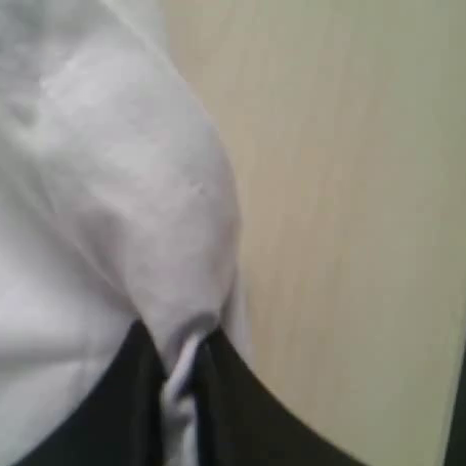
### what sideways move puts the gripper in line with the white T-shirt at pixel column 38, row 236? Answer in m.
Left by 0.035 m.

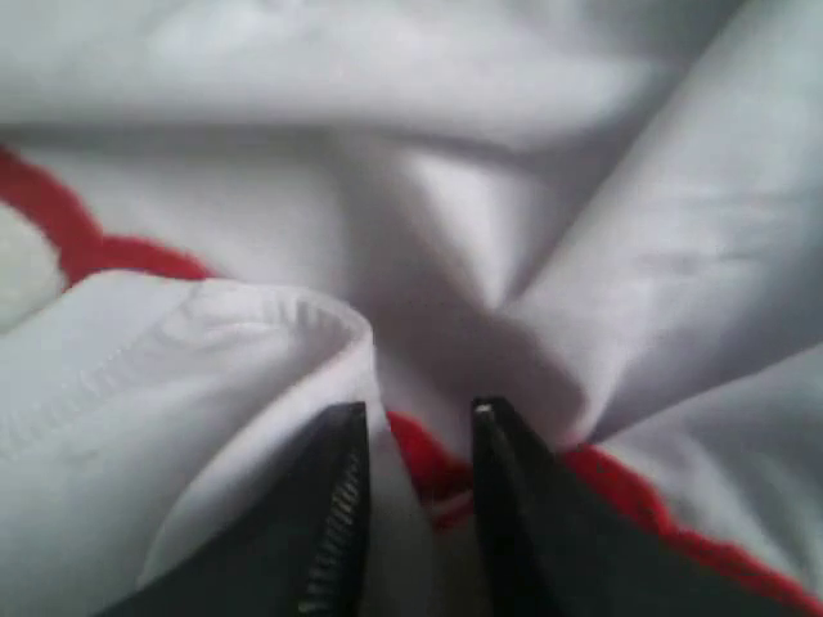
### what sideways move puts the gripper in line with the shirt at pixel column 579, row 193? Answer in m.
Right by 0.035 m.

